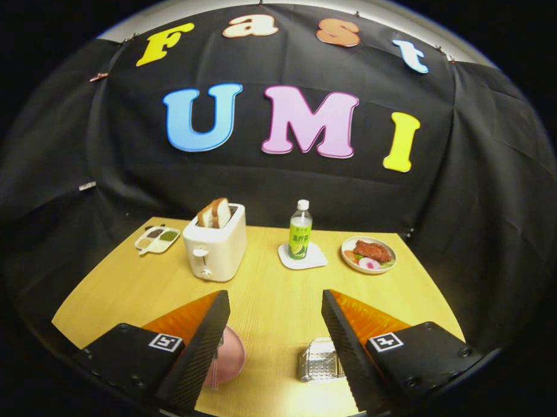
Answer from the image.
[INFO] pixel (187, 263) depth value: 22.5in
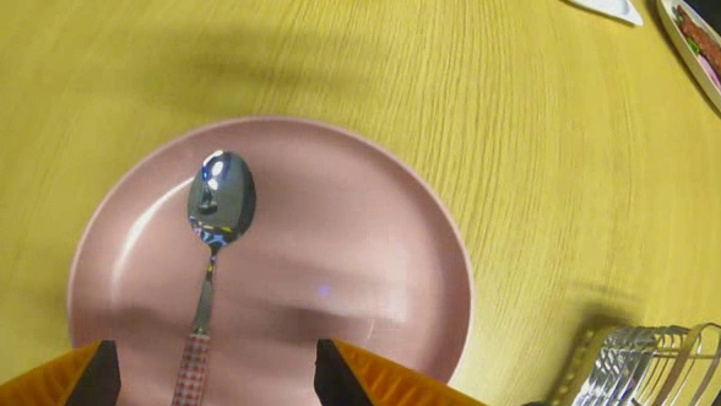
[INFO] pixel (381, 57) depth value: 10.0in
